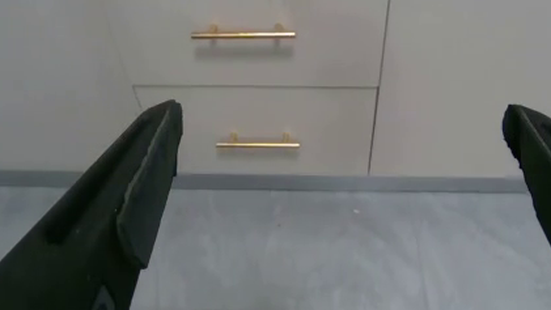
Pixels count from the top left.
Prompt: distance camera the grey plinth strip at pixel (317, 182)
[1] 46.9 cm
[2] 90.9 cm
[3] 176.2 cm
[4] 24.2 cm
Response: 2

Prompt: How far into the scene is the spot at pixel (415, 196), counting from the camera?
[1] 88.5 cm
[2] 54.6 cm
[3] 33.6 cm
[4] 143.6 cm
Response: 1

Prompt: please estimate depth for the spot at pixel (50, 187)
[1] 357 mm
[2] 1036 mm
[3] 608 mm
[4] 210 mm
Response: 2

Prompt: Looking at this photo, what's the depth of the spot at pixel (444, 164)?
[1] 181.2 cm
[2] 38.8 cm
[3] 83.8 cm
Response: 3

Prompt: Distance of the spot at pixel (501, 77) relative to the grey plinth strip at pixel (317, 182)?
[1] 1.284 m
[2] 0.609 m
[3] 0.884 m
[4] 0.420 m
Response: 4

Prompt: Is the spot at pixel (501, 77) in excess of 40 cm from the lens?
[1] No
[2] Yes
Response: 2

